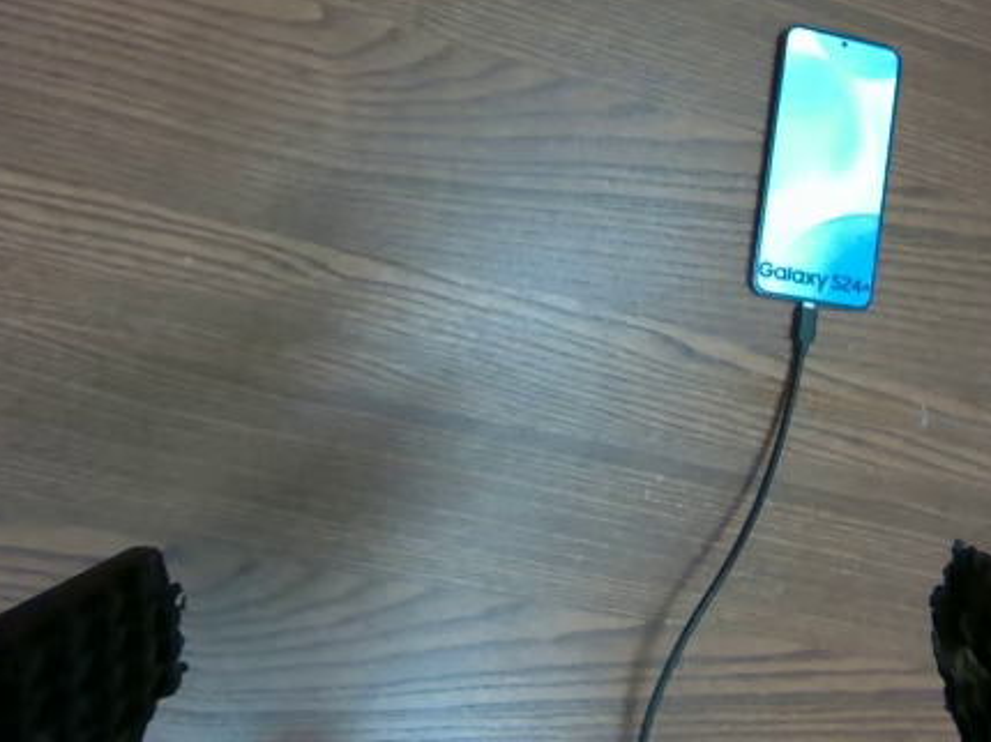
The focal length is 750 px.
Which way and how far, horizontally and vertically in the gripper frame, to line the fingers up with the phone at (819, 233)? right: 16.2 cm, then down: 6.8 cm
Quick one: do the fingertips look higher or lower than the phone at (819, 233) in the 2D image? lower
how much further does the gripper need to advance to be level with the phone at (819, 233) 33.8 cm
